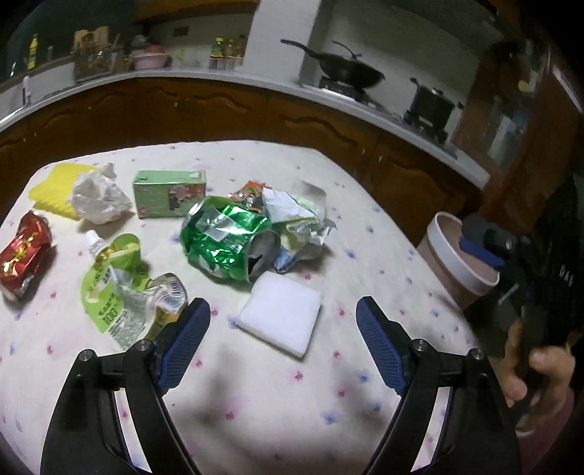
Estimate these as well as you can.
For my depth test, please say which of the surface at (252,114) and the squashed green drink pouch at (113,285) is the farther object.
the surface at (252,114)
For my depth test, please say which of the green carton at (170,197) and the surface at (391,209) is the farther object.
the surface at (391,209)
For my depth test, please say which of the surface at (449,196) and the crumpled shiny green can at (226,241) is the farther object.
the surface at (449,196)
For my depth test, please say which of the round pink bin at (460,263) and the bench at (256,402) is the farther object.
the round pink bin
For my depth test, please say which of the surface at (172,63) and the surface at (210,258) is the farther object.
the surface at (172,63)
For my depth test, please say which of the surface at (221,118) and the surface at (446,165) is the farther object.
the surface at (221,118)
